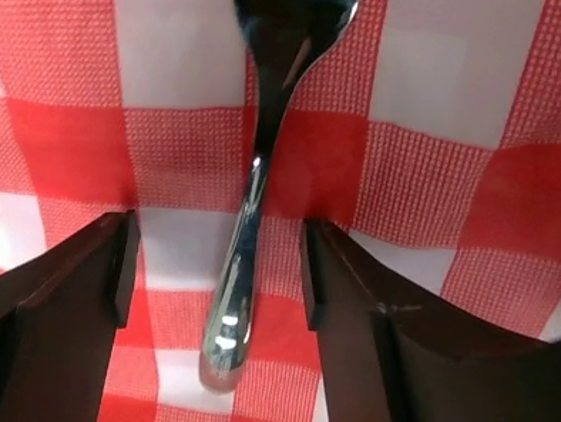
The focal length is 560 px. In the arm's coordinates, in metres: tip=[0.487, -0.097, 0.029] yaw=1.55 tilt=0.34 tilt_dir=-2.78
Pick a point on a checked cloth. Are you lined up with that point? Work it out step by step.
Checked cloth: pixel (39, 33)
Spot straight below the gripper: (214, 228)
Gap right in the image ~ -0.038 m
Gap up in the image ~ 0.052 m
Image right, in the arm's axes = (cos(yaw), sin(yaw)) = (cos(1.55), sin(1.55)) = (0.021, 1.000)
Image up, in the arm's axes = (-sin(yaw), cos(yaw)) = (-1.000, 0.021)
Move = gap right * image right + gap up * image up = -0.038 * (0.021, 1.000) + 0.052 * (-1.000, 0.021) = (-0.053, -0.037) m
Target = tip + move = (0.487, -0.097) + (-0.053, -0.037) = (0.434, -0.134) m
Distance to move = sqrt((-0.053)**2 + (-0.037)**2) = 0.065 m
Lined up (within 0.02 m)? 0.065 >= 0.02, so no
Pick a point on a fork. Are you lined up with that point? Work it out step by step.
Fork: pixel (284, 76)
Spot straight below the gripper: (214, 228)
Gap right in the image ~ 0.017 m
Gap up in the image ~ 0.047 m
Image right, in the arm's axes = (cos(yaw), sin(yaw)) = (cos(1.55), sin(1.55)) = (0.021, 1.000)
Image up, in the arm's axes = (-sin(yaw), cos(yaw)) = (-1.000, 0.021)
Move = gap right * image right + gap up * image up = 0.017 * (0.021, 1.000) + 0.047 * (-1.000, 0.021) = (-0.047, 0.018) m
Target = tip + move = (0.487, -0.097) + (-0.047, 0.018) = (0.440, -0.079) m
Distance to move = sqrt((-0.047)**2 + 0.018**2) = 0.050 m
Lined up (within 0.02 m)? 0.050 >= 0.02, so no
